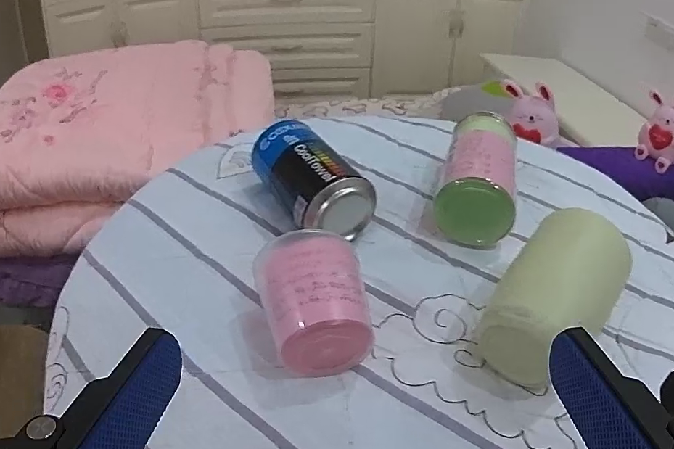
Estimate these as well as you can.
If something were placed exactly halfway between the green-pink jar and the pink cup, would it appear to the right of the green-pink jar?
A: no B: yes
A
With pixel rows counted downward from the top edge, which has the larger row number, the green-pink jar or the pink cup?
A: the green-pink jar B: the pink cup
B
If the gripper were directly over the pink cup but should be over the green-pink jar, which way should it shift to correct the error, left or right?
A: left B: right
B
